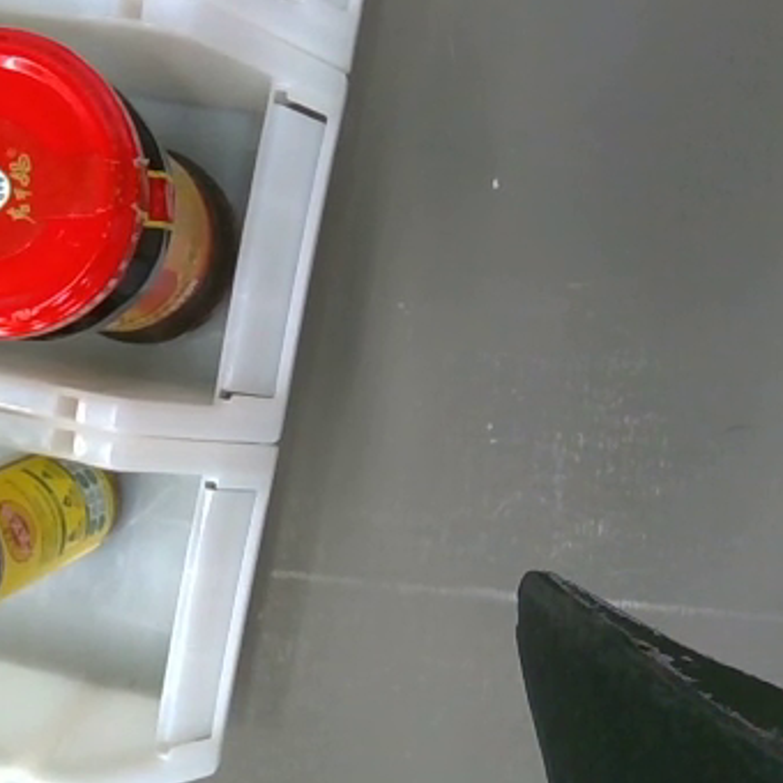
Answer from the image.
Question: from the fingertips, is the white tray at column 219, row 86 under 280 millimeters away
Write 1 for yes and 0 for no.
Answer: 1

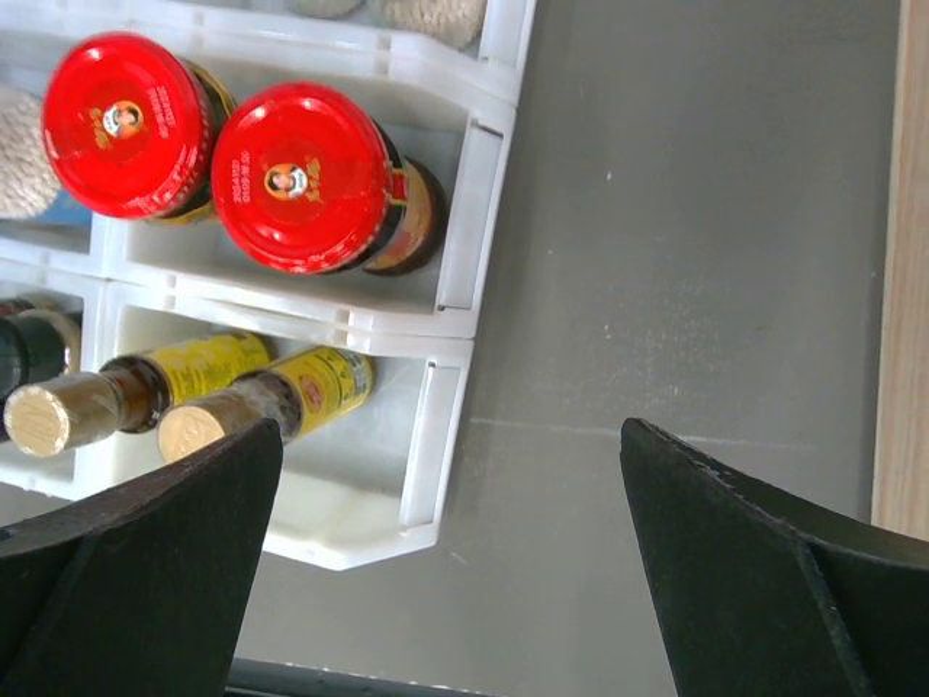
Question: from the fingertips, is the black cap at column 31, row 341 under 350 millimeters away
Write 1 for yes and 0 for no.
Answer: 1

